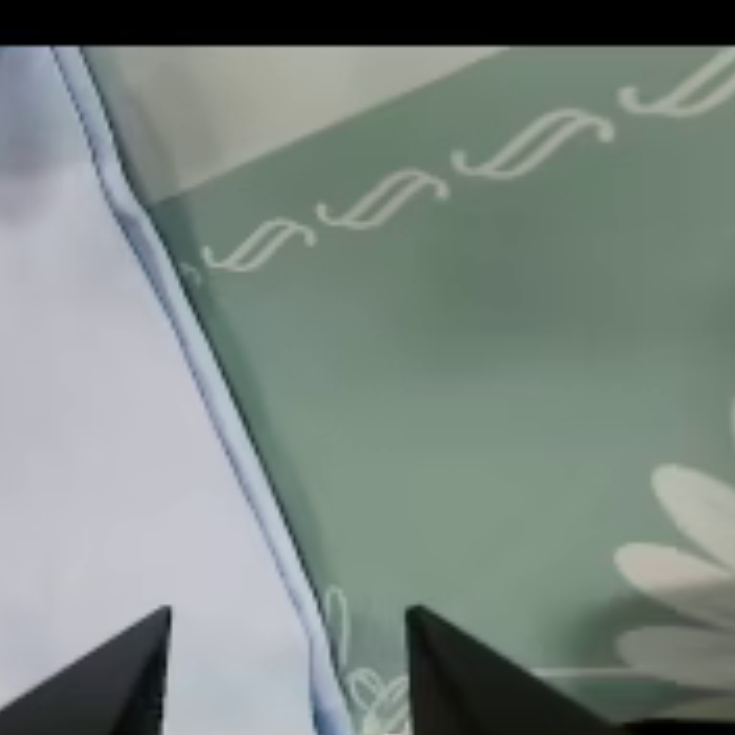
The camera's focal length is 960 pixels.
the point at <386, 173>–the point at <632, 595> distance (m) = 0.110
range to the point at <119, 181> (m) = 0.259
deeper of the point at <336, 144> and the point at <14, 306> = point at <14, 306>
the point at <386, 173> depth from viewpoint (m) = 0.223
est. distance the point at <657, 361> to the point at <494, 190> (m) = 0.050
